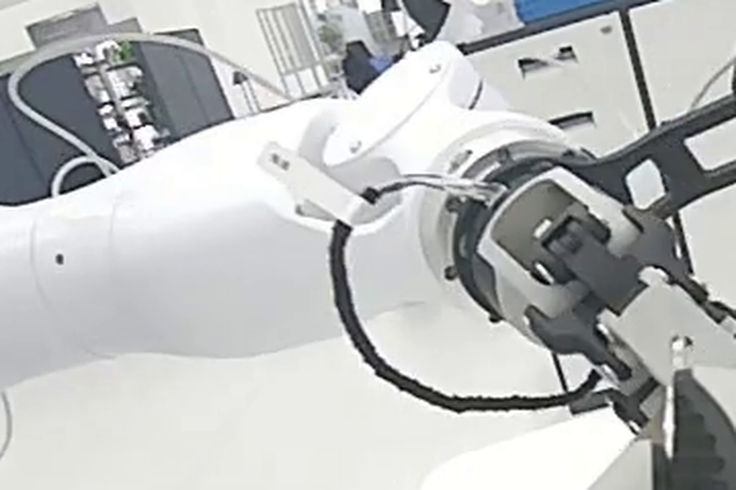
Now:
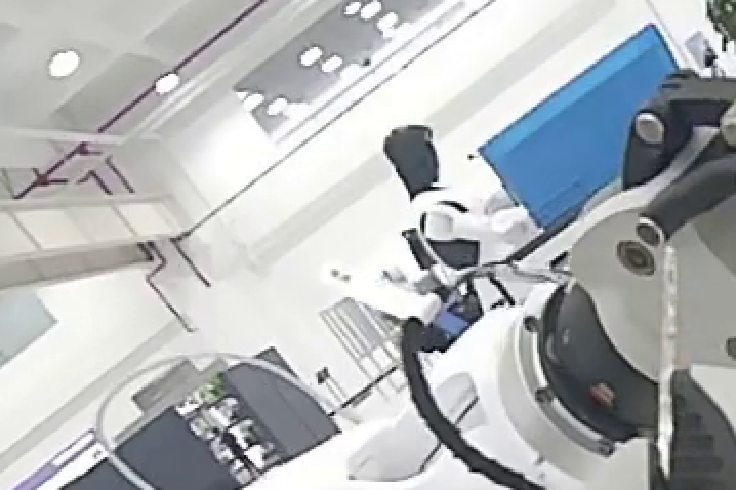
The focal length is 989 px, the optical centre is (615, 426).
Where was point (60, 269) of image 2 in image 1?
out of view
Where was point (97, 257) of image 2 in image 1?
out of view
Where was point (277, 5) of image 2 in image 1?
out of view
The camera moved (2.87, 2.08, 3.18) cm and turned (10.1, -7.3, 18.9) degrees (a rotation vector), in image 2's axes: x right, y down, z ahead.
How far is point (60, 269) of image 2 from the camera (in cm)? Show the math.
In image 1: out of view, so can't triangulate
Depth: about 625.7 cm
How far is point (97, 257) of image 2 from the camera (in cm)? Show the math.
In image 1: out of view, so can't triangulate
Depth: about 638.1 cm
